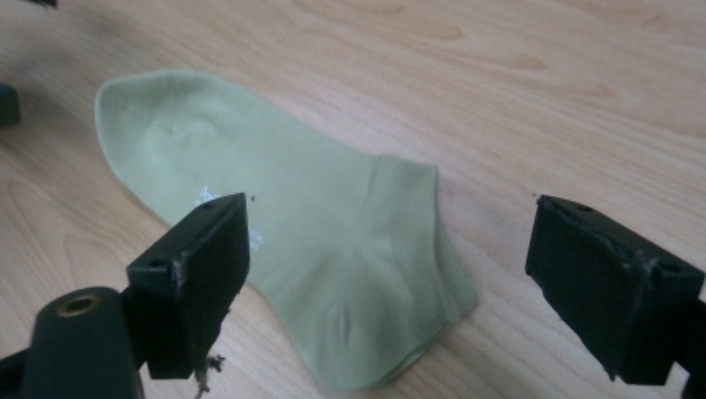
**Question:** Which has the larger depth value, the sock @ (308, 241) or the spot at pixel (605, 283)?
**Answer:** The sock @ (308, 241).

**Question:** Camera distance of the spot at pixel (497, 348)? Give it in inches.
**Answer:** ~5.7 in.

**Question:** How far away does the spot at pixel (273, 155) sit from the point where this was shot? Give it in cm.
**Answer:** ~19.3 cm.

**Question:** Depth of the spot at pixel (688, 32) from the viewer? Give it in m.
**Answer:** ~0.201 m.

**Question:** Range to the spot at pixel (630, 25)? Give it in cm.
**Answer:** ~20.7 cm.

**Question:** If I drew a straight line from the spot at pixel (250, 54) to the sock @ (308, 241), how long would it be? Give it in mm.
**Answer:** ~134 mm.

